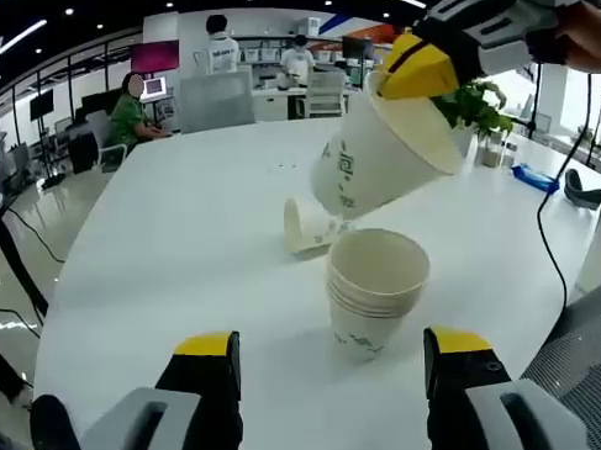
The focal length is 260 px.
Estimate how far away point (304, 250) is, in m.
0.353
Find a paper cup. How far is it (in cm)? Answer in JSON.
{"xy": [393, 147], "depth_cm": 12.0}
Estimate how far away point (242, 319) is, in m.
0.249
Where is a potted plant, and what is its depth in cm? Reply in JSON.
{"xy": [469, 114], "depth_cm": 71.6}
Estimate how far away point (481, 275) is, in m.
0.314
